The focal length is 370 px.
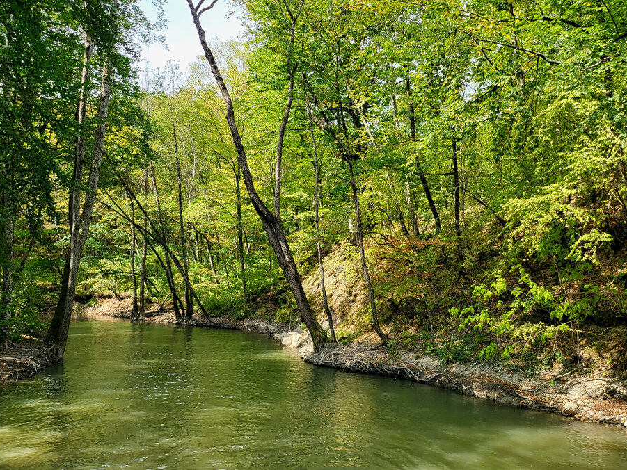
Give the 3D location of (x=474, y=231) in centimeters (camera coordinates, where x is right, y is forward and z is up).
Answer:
(475, 1076, 11)

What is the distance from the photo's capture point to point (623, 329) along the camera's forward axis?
697 centimetres

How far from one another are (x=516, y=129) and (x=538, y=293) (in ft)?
10.5

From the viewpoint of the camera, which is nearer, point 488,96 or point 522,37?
point 488,96

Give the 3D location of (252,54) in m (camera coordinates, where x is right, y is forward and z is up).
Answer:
(-2.56, 15.58, 7.64)

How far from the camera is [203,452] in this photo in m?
4.90

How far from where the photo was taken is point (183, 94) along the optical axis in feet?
76.0

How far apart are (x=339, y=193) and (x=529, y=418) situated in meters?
9.82

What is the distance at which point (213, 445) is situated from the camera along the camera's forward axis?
17.0ft

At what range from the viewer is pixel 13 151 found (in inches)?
251

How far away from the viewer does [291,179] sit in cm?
2007

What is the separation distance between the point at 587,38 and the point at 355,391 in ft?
25.7

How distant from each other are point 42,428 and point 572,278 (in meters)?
9.82

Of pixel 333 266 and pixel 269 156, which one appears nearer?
pixel 333 266

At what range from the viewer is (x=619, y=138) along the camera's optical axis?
6151mm

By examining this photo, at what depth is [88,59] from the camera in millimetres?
10384

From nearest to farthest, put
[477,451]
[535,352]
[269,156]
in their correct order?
[477,451]
[535,352]
[269,156]

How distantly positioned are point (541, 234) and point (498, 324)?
1.99 meters

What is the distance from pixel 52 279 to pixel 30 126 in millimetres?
22582

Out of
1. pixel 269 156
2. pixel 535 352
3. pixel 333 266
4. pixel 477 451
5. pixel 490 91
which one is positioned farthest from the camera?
pixel 269 156

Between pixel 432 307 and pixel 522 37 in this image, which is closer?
pixel 522 37

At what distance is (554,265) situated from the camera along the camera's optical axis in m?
7.42

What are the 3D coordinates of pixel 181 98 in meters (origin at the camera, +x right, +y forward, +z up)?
(-8.36, 23.38, 8.66)
